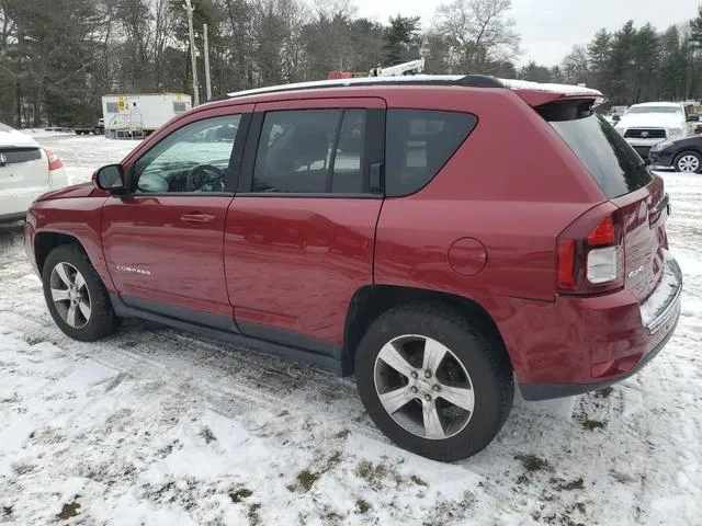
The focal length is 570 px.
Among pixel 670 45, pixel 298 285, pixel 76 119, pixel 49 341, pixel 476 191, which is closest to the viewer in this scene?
pixel 476 191

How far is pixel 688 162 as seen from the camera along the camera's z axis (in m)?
13.5

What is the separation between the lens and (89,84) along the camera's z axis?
56.5 metres

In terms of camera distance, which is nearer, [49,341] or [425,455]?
[425,455]

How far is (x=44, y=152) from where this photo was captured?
7375 mm

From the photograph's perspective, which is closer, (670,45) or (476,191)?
(476,191)

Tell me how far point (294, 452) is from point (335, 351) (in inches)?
21.7

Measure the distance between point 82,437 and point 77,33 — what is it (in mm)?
60641

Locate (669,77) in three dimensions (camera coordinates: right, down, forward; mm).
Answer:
(41569, -24255, 74812)

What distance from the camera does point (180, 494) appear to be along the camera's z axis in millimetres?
2631

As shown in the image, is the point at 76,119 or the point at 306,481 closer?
the point at 306,481

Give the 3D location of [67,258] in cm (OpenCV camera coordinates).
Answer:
(-212, -4, 430)

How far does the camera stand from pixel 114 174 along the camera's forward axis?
3.81 m

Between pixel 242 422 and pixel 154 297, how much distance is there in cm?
117

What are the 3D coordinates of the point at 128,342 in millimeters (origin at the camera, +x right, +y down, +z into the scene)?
(-1687, 604, 4355)

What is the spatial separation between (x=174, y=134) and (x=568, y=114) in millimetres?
2381

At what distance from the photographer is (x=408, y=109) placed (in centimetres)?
280

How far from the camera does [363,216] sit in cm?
278

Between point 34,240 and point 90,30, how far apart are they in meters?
59.7

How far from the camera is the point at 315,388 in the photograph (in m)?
3.59

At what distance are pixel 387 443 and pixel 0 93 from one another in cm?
6077

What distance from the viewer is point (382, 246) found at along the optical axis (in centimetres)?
270

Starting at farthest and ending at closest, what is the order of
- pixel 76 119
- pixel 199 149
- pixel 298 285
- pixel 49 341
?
pixel 76 119 > pixel 49 341 > pixel 199 149 > pixel 298 285
